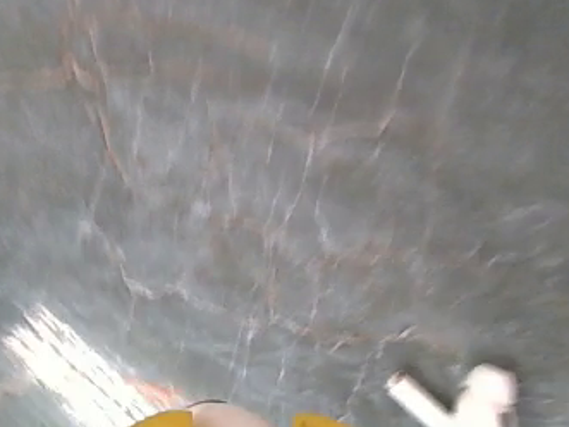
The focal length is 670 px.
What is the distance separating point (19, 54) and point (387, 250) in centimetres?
14.0

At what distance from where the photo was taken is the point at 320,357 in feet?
0.625

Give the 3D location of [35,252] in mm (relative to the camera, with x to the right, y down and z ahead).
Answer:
(-81, 13, 215)

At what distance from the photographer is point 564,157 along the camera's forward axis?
18.0 centimetres

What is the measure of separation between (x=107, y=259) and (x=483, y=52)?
0.416 ft

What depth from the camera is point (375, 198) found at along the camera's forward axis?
7.51 inches

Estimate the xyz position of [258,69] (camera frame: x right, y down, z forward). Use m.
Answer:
(-0.008, -0.043, 0.202)

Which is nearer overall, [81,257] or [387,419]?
[387,419]

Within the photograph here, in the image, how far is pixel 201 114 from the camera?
0.673 feet

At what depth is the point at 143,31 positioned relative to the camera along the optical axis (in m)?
0.212

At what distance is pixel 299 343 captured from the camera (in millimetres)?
192

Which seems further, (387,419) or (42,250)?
(42,250)

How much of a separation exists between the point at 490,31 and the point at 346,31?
40mm

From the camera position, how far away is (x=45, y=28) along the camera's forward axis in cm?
22.2

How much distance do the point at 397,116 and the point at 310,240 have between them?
4.3 cm

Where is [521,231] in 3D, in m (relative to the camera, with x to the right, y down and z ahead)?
(0.062, 0.005, 0.181)

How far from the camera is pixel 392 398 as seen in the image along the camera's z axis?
0.185m

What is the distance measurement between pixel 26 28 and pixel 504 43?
154 mm

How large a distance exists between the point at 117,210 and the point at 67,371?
5.3cm

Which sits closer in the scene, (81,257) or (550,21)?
(550,21)

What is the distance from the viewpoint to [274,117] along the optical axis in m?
0.200
